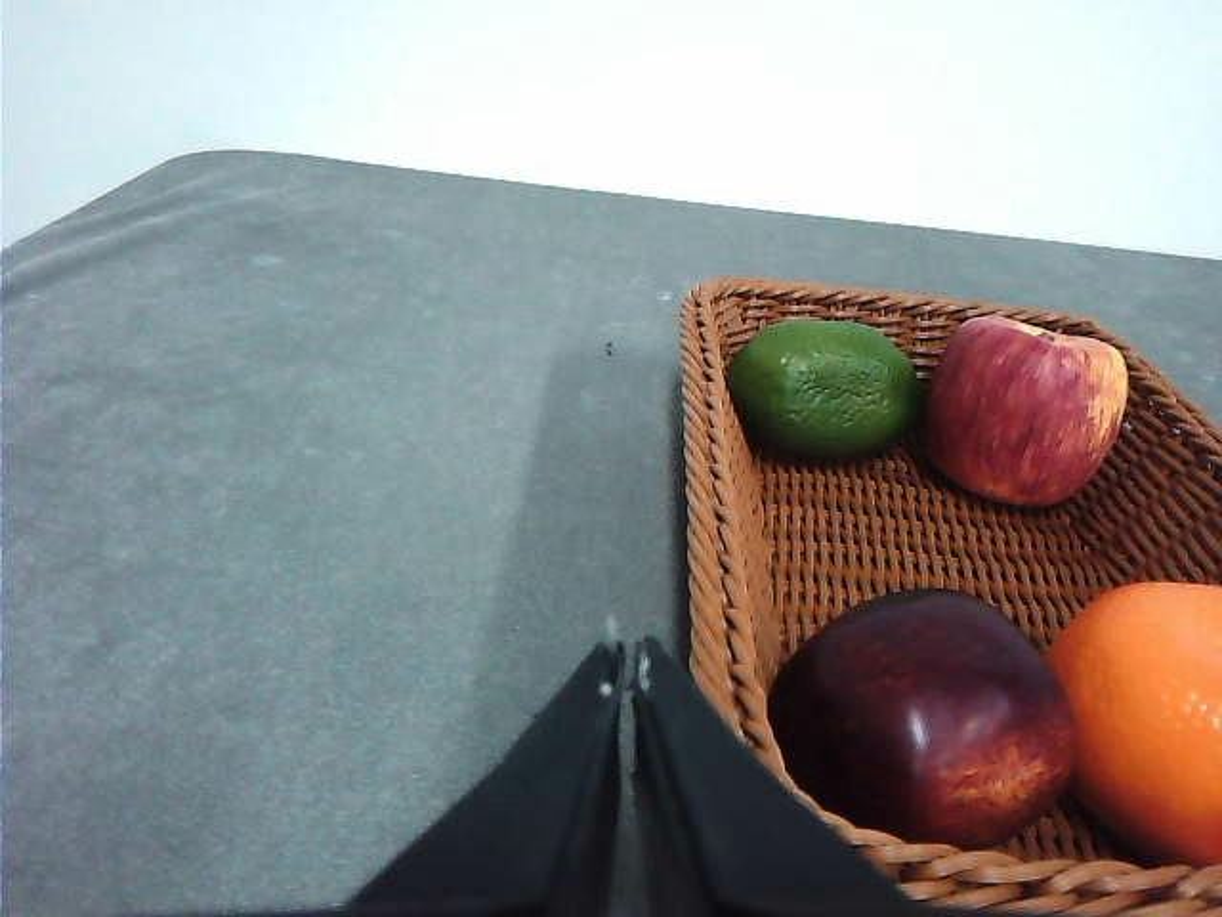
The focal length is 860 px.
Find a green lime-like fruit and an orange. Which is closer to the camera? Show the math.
Green lime-like fruit: at (825, 390), depth ≈ 34.1 cm
Orange: at (1135, 660), depth ≈ 21.3 cm
Depths: 21.3 < 34.1
Closer: orange
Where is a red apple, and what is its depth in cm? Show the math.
Pixel: (1024, 411)
Opposite edges: (1001, 502), (1044, 329)
Apparent size = sqrt((1044 - 1001)^2 + (502 - 329)^2) = 178 px
Real size ≈ 6.7 cm
Distance from the camera = focal length * real size / apparent size = 860 * 6.7 / 178 = 32.4 cm
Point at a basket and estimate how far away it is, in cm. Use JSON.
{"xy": [795, 539], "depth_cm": 32.4}
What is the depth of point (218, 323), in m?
0.447
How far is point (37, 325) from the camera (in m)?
0.424
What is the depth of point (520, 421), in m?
0.398
